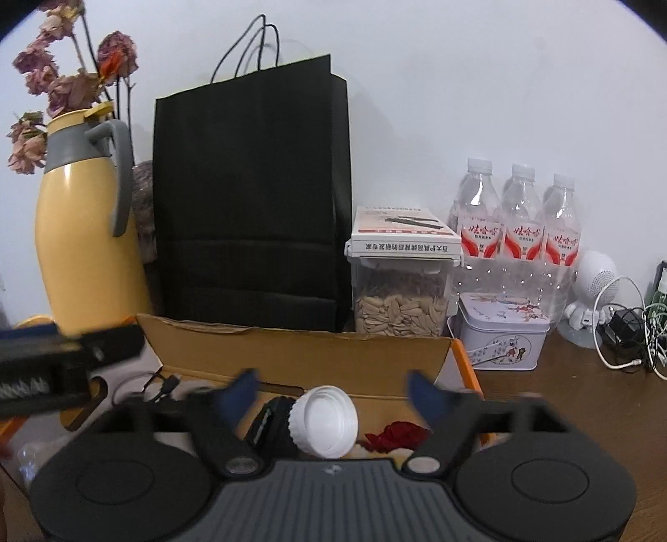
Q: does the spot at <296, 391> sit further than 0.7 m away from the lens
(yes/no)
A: no
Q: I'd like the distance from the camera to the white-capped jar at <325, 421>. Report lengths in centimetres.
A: That's 16.1 cm.
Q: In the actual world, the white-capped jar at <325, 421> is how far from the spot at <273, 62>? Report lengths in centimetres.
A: roughly 45.8 cm
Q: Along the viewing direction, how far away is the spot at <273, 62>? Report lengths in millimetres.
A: Approximately 344 mm.
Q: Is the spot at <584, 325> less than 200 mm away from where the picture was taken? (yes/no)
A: no
